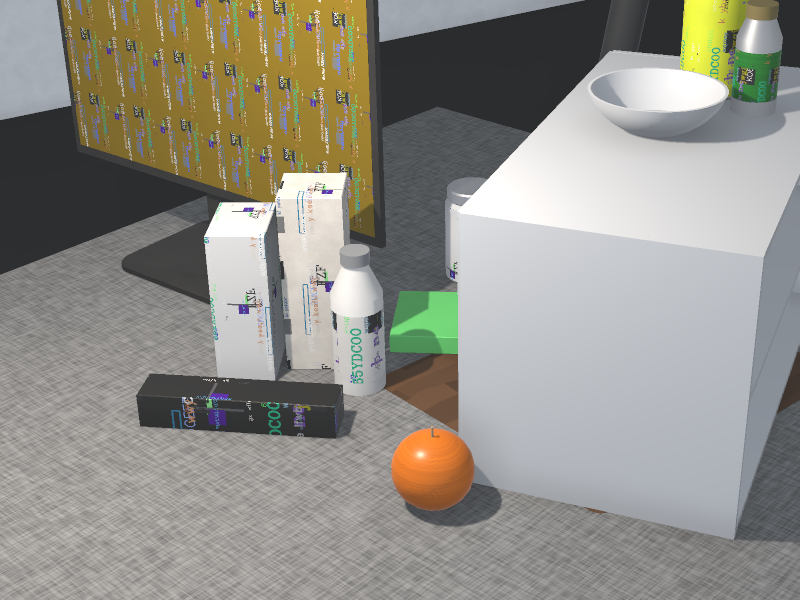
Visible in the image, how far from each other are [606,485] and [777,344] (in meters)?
0.362

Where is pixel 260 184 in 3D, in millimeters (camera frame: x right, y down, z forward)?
(-161, -134, 1598)

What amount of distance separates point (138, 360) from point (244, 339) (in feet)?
0.472

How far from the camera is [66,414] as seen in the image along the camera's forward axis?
1.404 m

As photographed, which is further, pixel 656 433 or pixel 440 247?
pixel 440 247

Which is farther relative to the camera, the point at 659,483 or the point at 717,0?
the point at 717,0

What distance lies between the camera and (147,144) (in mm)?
1705

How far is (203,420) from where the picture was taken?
4.476ft

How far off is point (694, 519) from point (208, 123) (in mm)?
750

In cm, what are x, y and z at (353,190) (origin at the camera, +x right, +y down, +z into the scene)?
(-5.1, -11.9, 150.5)

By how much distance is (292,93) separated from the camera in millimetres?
1509

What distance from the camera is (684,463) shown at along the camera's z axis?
1179 millimetres

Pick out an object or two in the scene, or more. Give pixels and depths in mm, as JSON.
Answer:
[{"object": "monitor", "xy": [228, 106], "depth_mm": 1583}]

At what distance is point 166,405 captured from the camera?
1.363 meters

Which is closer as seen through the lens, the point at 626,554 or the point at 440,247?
the point at 626,554

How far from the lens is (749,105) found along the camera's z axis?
1.347 m

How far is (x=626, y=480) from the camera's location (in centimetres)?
121.0

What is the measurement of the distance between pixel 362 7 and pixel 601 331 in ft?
1.487
